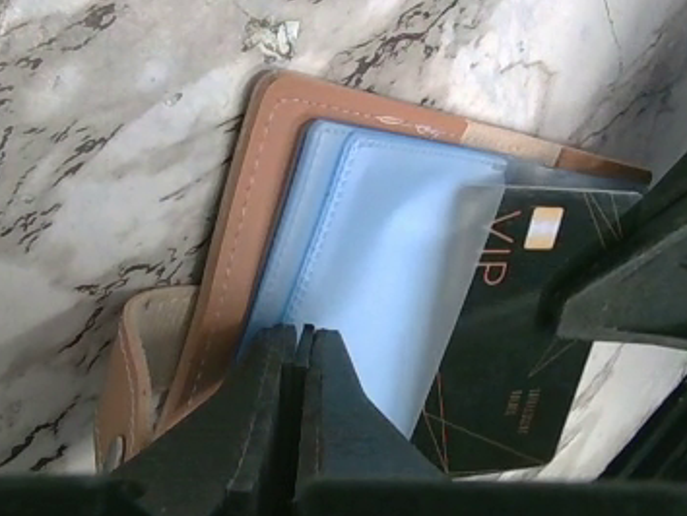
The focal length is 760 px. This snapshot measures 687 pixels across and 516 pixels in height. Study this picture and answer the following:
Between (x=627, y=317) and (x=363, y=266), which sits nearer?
(x=363, y=266)

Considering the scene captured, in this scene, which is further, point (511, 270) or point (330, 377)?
point (511, 270)

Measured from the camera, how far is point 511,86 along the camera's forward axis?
18.2 cm

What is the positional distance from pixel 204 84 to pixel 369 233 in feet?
0.156

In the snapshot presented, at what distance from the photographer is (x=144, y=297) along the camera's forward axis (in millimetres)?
132

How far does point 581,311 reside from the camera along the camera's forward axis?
0.192 meters

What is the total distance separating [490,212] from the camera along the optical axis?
178 mm

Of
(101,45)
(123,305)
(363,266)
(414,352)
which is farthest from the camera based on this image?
(414,352)

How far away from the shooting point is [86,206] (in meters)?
0.119

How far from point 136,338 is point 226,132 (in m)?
0.038

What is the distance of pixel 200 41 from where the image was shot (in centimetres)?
12.0

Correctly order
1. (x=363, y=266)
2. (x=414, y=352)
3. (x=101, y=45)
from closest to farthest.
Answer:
(x=101, y=45), (x=363, y=266), (x=414, y=352)

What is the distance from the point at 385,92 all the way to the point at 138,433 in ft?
0.267

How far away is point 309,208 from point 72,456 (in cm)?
6.2

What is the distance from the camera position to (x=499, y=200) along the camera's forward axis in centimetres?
17.8

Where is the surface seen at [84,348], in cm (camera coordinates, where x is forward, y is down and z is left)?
(13.0, 1.5, 4.4)

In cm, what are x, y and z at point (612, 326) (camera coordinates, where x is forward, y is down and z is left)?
(19.7, 1.8, -6.9)

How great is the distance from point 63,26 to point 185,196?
0.118 ft

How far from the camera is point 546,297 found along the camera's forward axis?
0.644ft

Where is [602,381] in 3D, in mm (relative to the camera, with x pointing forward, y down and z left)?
(307, 49, -104)

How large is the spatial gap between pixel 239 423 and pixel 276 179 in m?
0.056

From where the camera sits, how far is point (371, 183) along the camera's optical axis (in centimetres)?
14.9

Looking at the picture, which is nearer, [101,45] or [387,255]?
[101,45]
